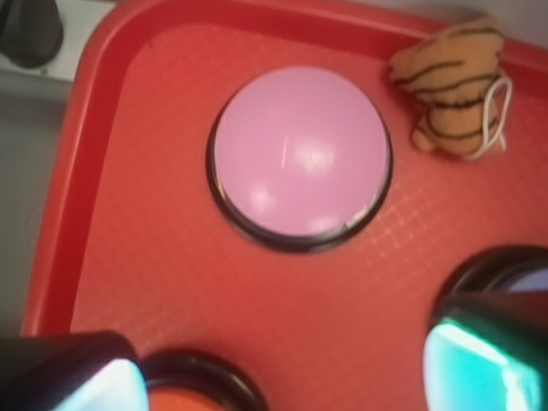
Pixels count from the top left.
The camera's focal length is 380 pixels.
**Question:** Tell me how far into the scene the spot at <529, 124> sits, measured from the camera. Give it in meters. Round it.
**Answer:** Approximately 0.18 m

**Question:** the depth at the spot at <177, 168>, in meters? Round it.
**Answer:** Approximately 0.19 m

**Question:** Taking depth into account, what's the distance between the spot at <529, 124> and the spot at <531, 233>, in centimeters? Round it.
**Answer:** Approximately 5 cm

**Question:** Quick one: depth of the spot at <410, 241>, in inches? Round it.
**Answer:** Approximately 7 in

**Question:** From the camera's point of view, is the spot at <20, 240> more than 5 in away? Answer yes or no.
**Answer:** Yes

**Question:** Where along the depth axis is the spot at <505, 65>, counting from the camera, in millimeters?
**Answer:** Approximately 170 mm

